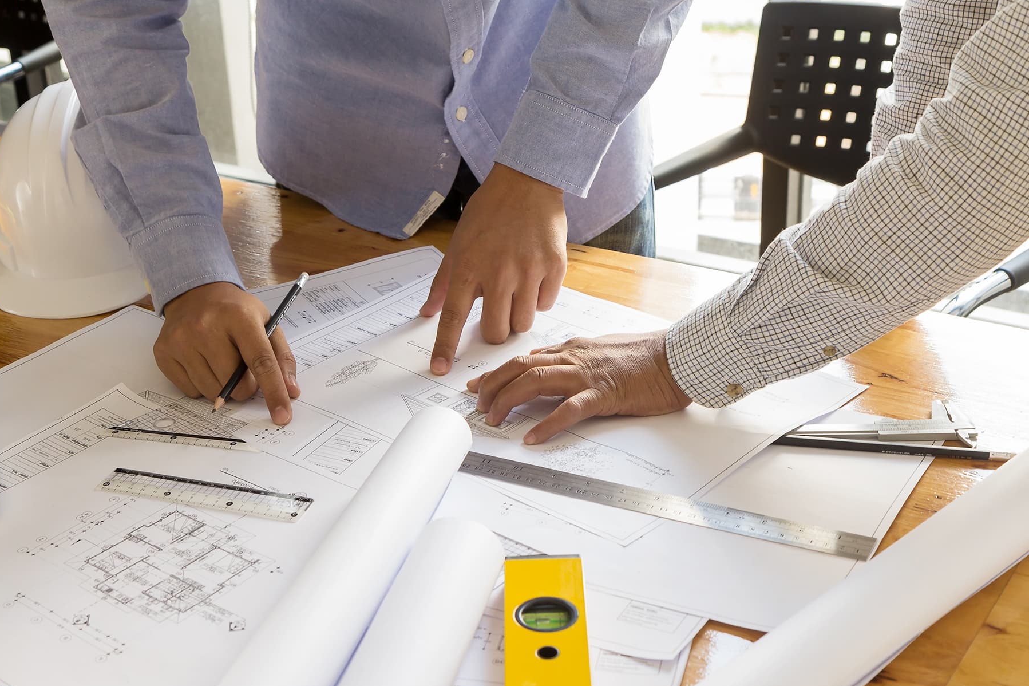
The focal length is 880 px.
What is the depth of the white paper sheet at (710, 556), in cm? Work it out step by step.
Edge pixels: (493, 528), (921, 476)
Actual size parallel to the image plane ~ 34.9 cm
Apparent size = sqrt((921 - 493)**2 + (528 - 476)**2) = 431 px
Distance = focal length * actual size / apparent size = 880 * 34.9 / 431 = 71.3 cm
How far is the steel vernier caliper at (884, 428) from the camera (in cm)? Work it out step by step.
Edge pixels: (788, 434), (976, 446)
Actual size parallel to the image plane ~ 18.0 cm
Apparent size = sqrt((976 - 788)**2 + (446 - 434)**2) = 188 px
Distance = focal length * actual size / apparent size = 880 * 18.0 / 188 = 84.3 cm
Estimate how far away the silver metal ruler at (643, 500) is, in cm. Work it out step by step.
Edge pixels: (462, 463), (874, 550)
Actual size parallel to the image plane ~ 35.9 cm
Apparent size = sqrt((874 - 462)**2 + (550 - 463)**2) = 421 px
Distance = focal length * actual size / apparent size = 880 * 35.9 / 421 = 75.0 cm
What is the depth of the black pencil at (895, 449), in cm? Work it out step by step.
Edge pixels: (777, 438), (1011, 457)
Actual size parallel to the image plane ~ 21.8 cm
Apparent size = sqrt((1011 - 777)**2 + (457 - 438)**2) = 235 px
Distance = focal length * actual size / apparent size = 880 * 21.8 / 235 = 81.6 cm
